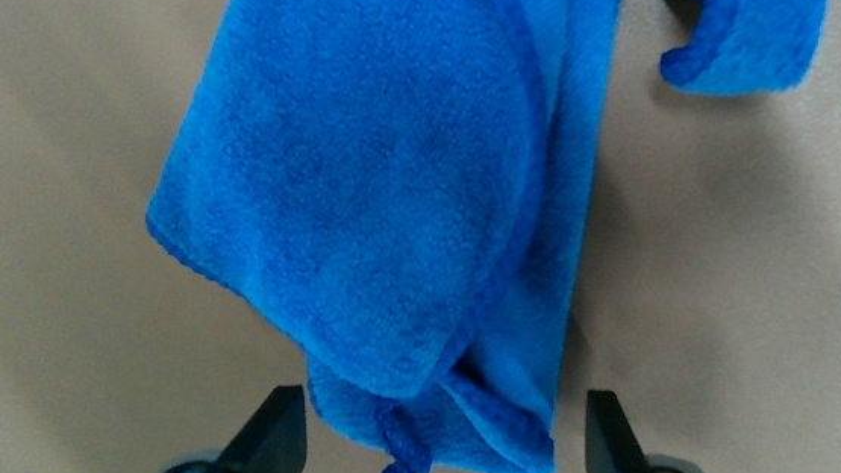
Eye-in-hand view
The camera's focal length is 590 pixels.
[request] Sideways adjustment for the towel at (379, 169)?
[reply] Left 0.6 inches
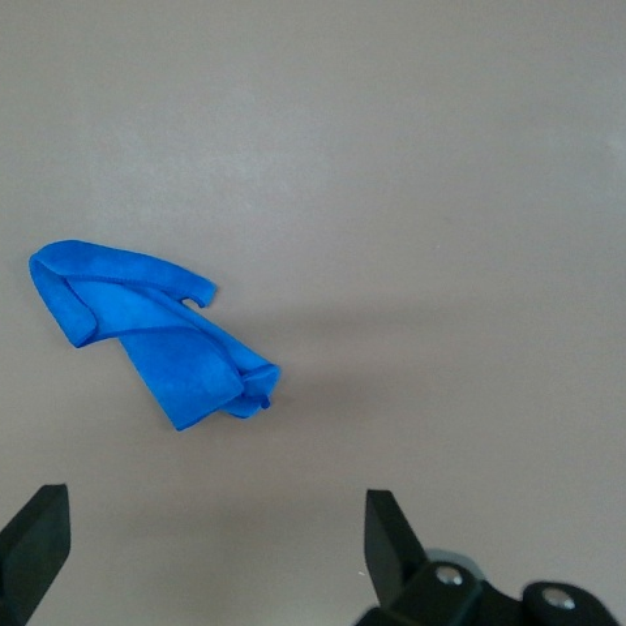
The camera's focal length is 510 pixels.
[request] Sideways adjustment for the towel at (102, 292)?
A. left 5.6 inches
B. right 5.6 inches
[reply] A.
